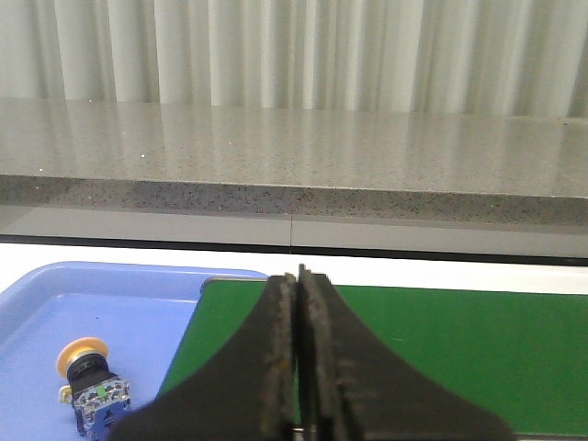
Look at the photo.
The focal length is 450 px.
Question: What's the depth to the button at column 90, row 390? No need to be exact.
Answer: 32 centimeters

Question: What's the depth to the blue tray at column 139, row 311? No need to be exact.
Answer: 46 centimeters

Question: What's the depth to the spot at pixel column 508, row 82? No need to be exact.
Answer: 101 centimeters

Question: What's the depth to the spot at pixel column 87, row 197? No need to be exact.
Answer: 58 centimeters

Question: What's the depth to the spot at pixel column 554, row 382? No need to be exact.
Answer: 29 centimeters

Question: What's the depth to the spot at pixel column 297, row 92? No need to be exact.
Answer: 109 centimeters

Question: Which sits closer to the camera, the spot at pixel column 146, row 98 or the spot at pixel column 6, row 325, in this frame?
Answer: The spot at pixel column 6, row 325

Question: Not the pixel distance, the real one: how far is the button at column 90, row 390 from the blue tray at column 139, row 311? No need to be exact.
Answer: 14 centimeters

